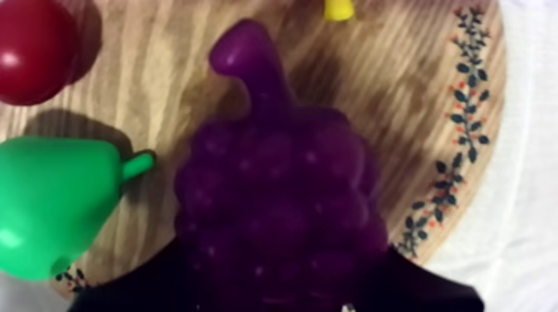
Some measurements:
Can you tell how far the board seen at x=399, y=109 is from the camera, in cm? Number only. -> 13.8
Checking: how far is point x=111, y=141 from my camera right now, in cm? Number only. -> 13.4
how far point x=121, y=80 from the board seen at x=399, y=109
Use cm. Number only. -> 12.4
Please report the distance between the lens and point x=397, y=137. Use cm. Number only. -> 14.2
